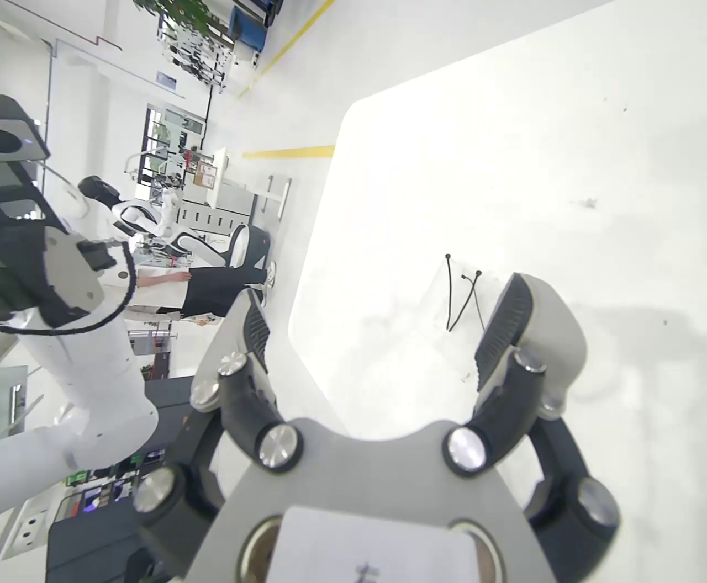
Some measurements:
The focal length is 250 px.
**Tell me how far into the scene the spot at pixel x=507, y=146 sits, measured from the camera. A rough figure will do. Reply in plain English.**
In this image, the depth of the spot at pixel x=507, y=146 is roughly 28cm.

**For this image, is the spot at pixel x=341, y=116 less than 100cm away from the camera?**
Nope

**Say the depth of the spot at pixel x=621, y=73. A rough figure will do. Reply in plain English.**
In this image, the depth of the spot at pixel x=621, y=73 is roughly 21cm.

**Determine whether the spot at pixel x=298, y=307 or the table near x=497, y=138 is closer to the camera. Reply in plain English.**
Between the spot at pixel x=298, y=307 and the table near x=497, y=138, the one closer to the camera is the table near x=497, y=138.

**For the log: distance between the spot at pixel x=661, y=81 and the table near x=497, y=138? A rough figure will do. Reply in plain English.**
The real-world distance between the spot at pixel x=661, y=81 and the table near x=497, y=138 is approximately 13cm.

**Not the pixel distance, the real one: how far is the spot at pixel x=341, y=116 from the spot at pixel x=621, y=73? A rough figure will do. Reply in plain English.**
The straight-line distance between the spot at pixel x=341, y=116 and the spot at pixel x=621, y=73 is 213cm.

